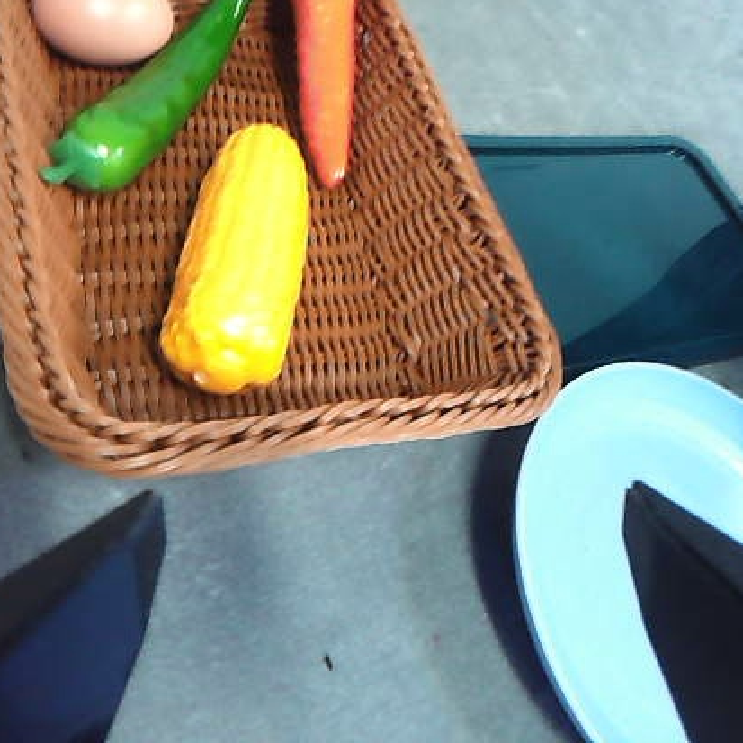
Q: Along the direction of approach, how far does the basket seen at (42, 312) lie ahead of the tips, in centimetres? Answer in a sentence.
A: In the gripper's forward direction, the gap from the tips to the basket seen at (42, 312) measures 13 cm.
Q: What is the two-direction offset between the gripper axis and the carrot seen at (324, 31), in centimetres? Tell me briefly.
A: It's 4 cm left and 6 cm up.
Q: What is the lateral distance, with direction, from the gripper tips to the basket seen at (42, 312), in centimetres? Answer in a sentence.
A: The left/right displacement of the basket seen at (42, 312) relative to the tool tip is 11 cm left.
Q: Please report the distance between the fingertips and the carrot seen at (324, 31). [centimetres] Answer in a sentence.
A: The gap between the jaw tips and the carrot seen at (324, 31) is about 33 cm.
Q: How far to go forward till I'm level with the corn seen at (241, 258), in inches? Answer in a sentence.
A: The remaining forward travel before the fingers are even with the corn seen at (241, 258) is 7 in.
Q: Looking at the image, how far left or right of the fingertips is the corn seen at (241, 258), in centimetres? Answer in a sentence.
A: With respect to the gripper tips, the lateral displacement of the corn seen at (241, 258) is 6 cm left.
